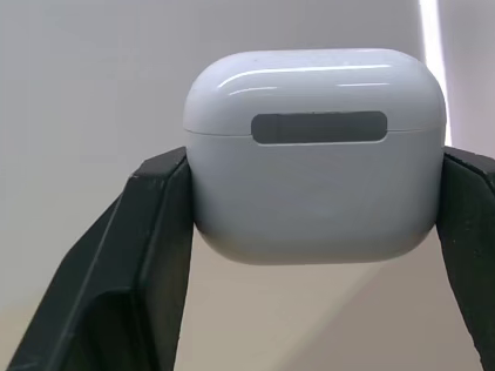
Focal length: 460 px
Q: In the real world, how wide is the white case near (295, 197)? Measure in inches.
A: The white case near (295, 197): about 1.9 in.
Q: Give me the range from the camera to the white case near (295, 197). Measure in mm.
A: Its depth is about 86 mm.
